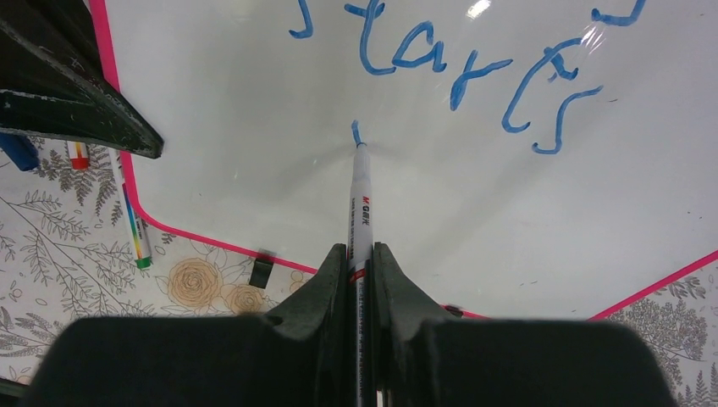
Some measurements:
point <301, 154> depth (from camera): 195 mm
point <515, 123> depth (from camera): 169 mm
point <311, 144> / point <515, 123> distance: 100 mm
